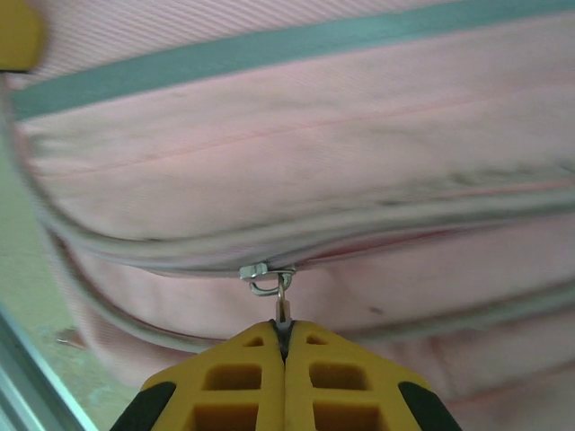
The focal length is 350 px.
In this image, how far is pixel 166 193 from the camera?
13.3 cm

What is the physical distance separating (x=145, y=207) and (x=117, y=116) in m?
0.039

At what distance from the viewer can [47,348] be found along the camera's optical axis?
22.6 centimetres

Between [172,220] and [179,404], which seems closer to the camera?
[179,404]

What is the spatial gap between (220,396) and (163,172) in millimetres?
95

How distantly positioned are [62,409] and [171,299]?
6.03 inches

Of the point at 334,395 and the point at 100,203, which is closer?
the point at 334,395

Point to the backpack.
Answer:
(287, 162)

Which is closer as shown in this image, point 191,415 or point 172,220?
point 191,415

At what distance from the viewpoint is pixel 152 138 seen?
0.446ft

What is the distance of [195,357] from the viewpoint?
73 mm

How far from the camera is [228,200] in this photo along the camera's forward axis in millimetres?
131

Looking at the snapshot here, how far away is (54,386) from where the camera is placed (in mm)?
223

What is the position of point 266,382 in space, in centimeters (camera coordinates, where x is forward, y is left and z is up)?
(6.4, 0.4, -3.1)

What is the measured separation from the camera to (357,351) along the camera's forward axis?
0.245 feet

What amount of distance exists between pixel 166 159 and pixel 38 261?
0.165m

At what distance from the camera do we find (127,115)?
13.7cm

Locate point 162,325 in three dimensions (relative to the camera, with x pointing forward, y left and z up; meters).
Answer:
(0.143, 0.052, -0.045)
